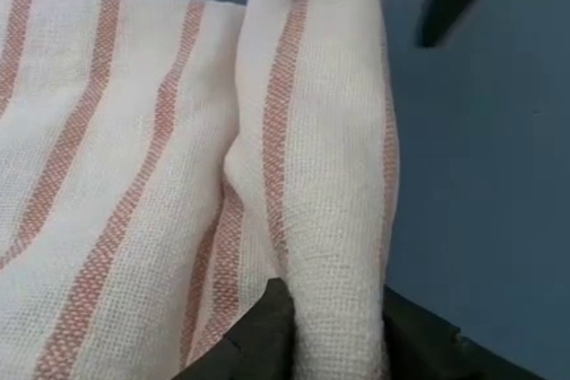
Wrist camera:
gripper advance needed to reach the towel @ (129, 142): 52mm
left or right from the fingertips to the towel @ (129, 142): left
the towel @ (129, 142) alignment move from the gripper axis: 64mm left and 34mm up
